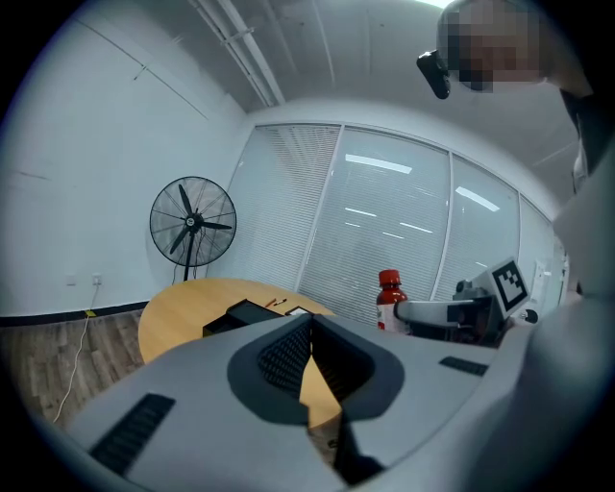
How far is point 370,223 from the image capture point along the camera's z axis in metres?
1.102

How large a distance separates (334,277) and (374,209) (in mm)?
631

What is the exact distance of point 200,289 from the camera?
2.117 ft

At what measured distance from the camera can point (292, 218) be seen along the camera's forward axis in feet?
4.118

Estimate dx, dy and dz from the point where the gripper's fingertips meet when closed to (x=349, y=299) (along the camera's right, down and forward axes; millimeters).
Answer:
(309, 384, 980)

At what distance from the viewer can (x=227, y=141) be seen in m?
1.392

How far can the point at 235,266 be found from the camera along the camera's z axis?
4.428 ft

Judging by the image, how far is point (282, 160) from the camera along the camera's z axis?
133.3cm

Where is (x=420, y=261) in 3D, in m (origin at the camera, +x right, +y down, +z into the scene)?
(0.882, 0.139, 0.987)

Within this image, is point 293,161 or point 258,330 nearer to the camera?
point 258,330

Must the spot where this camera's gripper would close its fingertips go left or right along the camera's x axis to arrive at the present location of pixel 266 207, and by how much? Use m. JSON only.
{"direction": "left", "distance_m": 0.413}

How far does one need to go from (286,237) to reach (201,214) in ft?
2.593

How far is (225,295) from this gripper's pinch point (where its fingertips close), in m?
0.778

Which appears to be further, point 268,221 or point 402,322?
point 268,221

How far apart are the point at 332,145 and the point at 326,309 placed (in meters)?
1.433

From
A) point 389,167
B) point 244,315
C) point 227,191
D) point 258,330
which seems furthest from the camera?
point 227,191

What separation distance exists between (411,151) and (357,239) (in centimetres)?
101.8

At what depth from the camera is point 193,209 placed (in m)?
1.027

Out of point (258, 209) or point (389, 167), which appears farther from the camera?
point (258, 209)

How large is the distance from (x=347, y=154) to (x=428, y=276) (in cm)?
126.4

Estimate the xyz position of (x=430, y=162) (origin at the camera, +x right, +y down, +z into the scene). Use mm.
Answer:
(1129, -760, 1007)

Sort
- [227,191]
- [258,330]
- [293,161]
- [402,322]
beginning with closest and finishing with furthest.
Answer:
[258,330] → [402,322] → [293,161] → [227,191]

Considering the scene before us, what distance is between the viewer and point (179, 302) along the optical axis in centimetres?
46.8

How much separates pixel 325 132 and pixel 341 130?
0.549 feet

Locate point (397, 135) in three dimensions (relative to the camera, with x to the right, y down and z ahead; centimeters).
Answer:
(85.2, -106.3, 108.0)

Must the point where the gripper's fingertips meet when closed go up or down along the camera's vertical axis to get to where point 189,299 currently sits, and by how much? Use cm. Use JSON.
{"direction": "down", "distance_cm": 19.6}

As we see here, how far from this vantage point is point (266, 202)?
132.8cm
